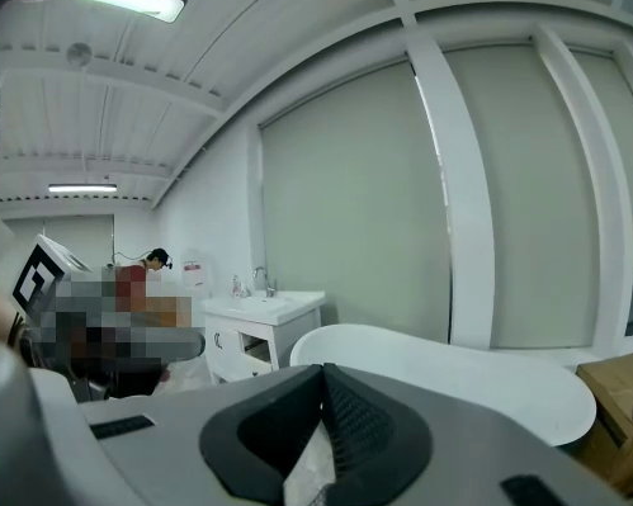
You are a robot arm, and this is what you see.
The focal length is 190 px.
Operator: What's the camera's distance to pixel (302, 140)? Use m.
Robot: Roughly 1.577 m.
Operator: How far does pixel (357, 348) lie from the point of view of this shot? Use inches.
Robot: It's 38.5 in away.
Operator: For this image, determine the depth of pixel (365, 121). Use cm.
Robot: Looks like 125.5 cm.
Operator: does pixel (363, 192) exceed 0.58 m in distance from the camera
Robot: Yes.
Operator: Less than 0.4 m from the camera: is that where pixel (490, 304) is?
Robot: No.
